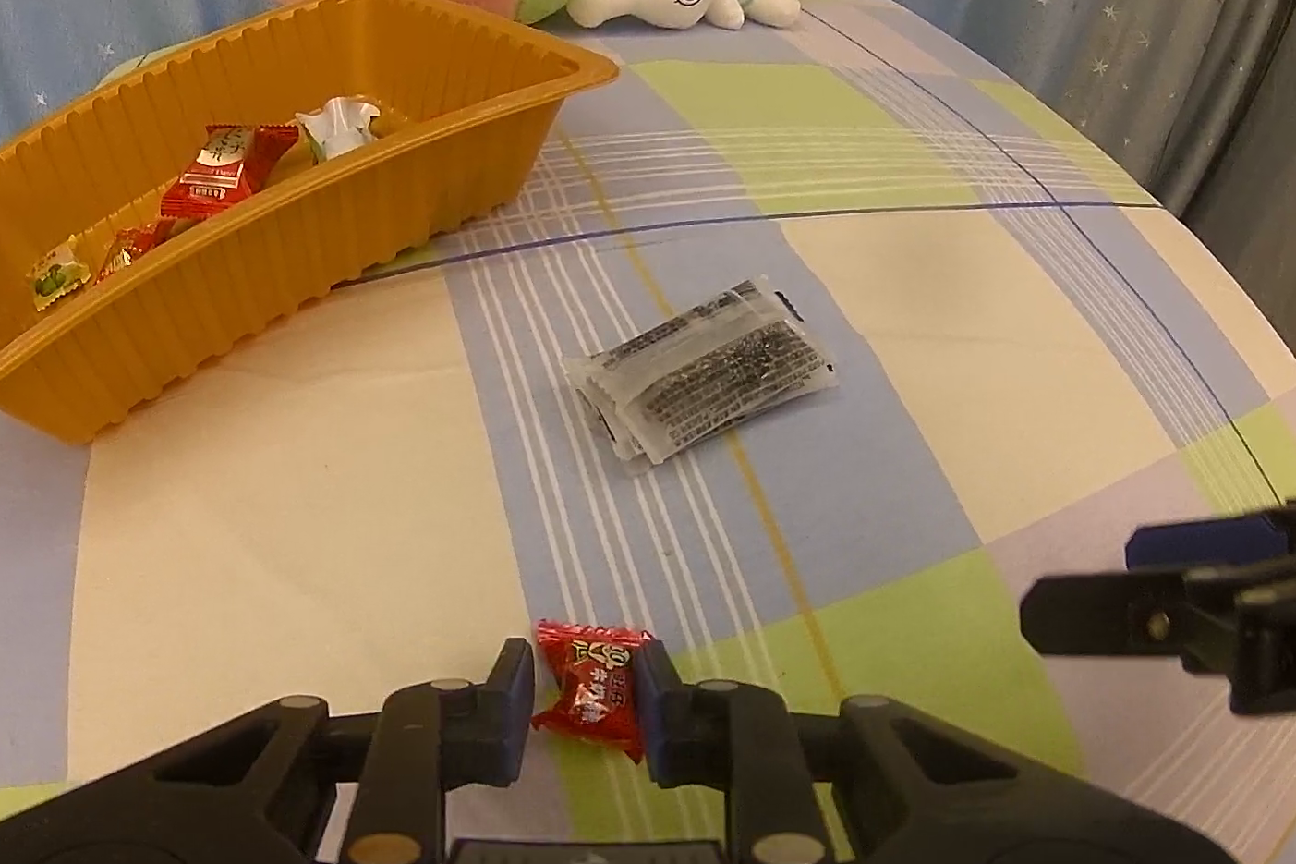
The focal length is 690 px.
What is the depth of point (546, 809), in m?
0.157
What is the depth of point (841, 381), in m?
0.238
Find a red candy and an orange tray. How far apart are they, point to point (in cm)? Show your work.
Red candy: at (587, 659), depth ≈ 15.9 cm
Orange tray: at (468, 87), depth ≈ 28.3 cm
Gap in the image plane ≈ 23.6 cm
Depth gap = 28.3 - 15.9 = 12.4 cm
Total distance = √(gap in the image plane² + depth gap²) = √(23.6² + 12.4²) = 26.7 cm
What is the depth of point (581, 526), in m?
0.202
